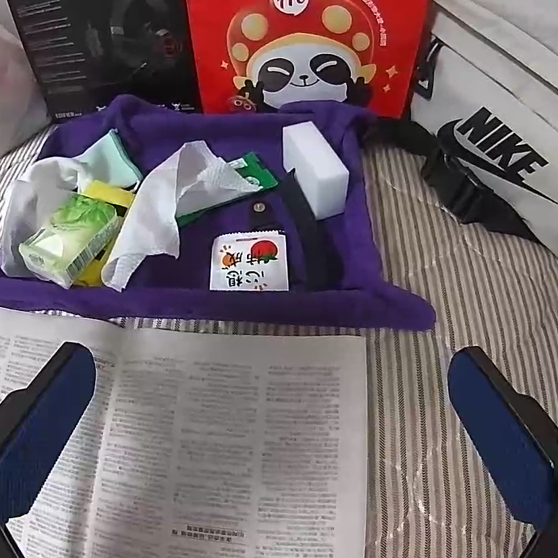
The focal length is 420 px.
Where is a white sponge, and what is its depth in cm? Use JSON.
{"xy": [322, 175], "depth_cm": 33.8}
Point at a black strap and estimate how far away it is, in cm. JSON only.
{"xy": [467, 200], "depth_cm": 36.5}
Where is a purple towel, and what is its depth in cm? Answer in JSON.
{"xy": [378, 306], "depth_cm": 30.0}
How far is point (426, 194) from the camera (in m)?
0.400
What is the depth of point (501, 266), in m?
0.347
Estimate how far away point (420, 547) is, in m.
0.208
